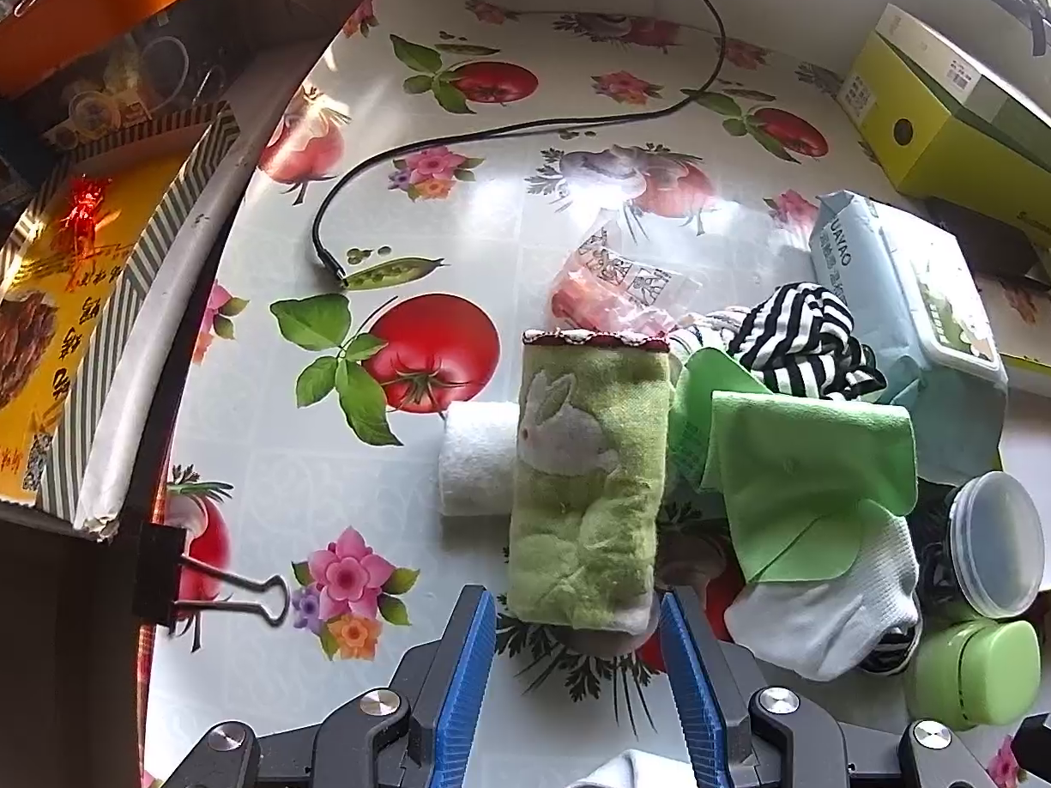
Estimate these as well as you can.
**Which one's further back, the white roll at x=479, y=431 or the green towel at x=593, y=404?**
Probably the white roll.

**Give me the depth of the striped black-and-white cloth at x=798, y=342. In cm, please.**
Close to 19.8 centimeters.

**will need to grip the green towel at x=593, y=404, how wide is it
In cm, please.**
Somewhere near 5.6 centimeters.

